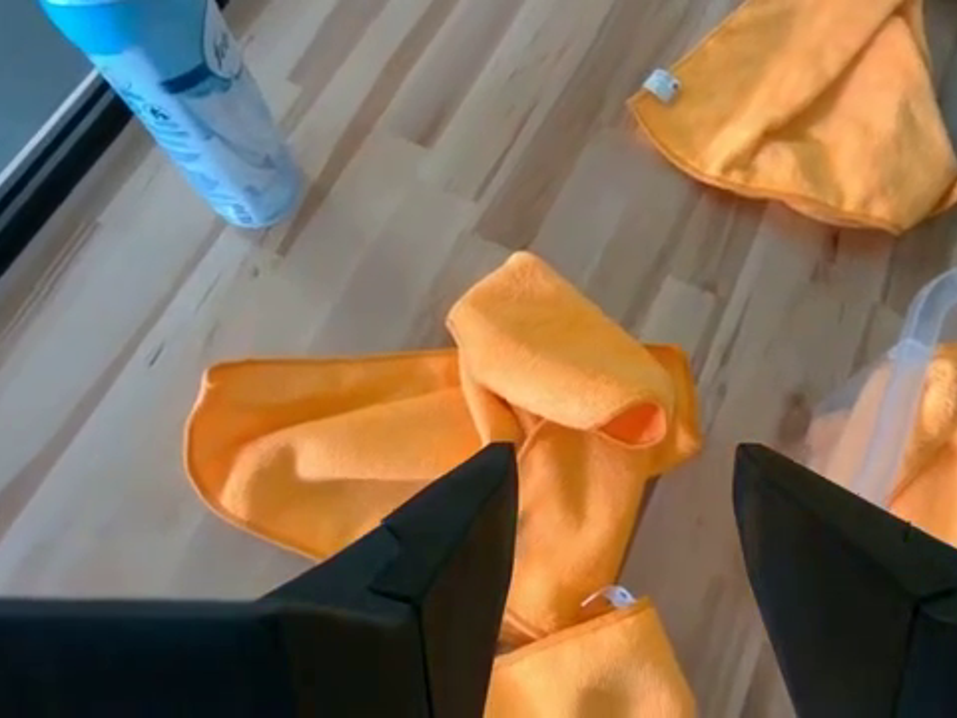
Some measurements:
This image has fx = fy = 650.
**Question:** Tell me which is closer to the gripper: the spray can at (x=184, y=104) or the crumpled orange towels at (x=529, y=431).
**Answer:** crumpled orange towels

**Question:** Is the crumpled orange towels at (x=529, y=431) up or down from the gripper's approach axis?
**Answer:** down

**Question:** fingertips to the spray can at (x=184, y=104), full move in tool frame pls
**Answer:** left: 19.1 cm, up: 6.8 cm, forward: 22.1 cm

